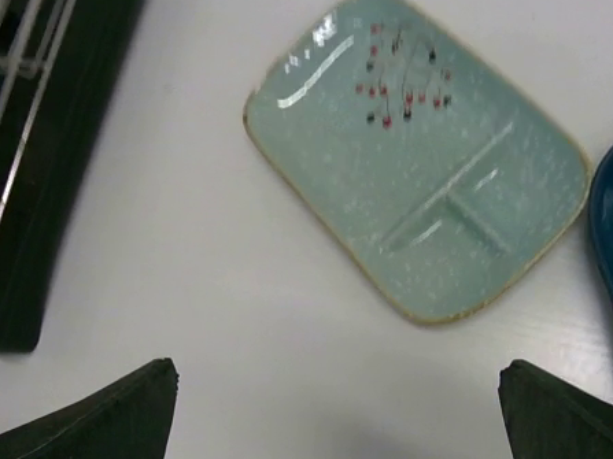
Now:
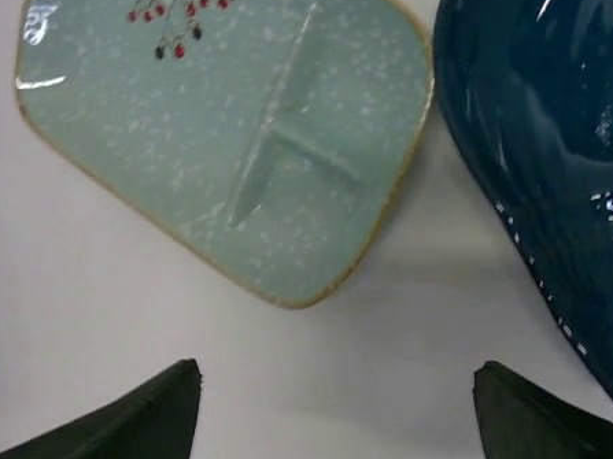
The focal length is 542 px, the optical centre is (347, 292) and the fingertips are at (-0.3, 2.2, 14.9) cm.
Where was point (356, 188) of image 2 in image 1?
[496, 255]
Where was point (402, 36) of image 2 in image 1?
[569, 165]
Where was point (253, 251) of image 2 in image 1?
[396, 274]
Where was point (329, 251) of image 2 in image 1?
[459, 293]
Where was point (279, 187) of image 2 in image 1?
[430, 238]
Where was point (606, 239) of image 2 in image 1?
out of view
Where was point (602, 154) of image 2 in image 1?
out of view
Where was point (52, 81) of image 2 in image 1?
[274, 106]
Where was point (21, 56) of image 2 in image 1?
[264, 83]
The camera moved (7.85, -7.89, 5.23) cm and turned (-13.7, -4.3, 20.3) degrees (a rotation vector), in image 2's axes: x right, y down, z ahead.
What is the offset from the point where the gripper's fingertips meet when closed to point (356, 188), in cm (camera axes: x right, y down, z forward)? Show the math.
Same point in image 1: (496, 255)
Lens distortion: small
Corrected for the turn = (496, 255) rotated by (13.7, 4.3, -20.3) degrees = (502, 58)
Shift in x = 502 - 356 = 146 px
Pixels from centre = 502 - 347 = 155 px
Depth = (focal length * move right - pixels from centre * move ahead) / shift = (542 * 7.85 - 155 * 5.23) / 146 = (4254.7 - 810.65) / 146 = 3444.05 / 146 = 23.6 cm
Right of the camera = (x - centre x) * depth / focal length = (356 - 347) * 23.6 / 542 = 0.4 cm
Down from the camera = (y - centre y) * depth / focal length = (188 - 292) * 23.6 / 542 = -4.5 cm
From the fingertips = (right, down, depth) - fingertips = (0.4, -4.5, 23.6) - (-0.3, 2.2, 14.9) = (0.7, -6.7, 8.7) cm
Between the fingers? no
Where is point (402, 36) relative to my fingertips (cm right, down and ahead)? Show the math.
Same point in image 1: (569, 165)
Lens distortion: small
Corrected for the turn = (569, 165) rotated by (13.7, 4.3, -20.3) degrees = (553, -78)
Shift in x = 553 - 402 = 151 px
Pixels from centre = 553 - 347 = 206 px
Depth = (focal length * move right - pixels from centre * move ahead) / shift = (542 * 7.85 - 206 * 5.23) / 151 = (4254.7 - 1077.38) / 151 = 3177.32 / 151 = 21.0 cm
Right of the camera ≈ 2.2 cm
Down from the camera ≈ -10.1 cm
From the fingertips = (right, down, depth) - fingertips = (2.2, -10.1, 21.0) - (-0.3, 2.2, 14.9) = (2.5, -12.3, 6.1) cm
Between the fingers? no
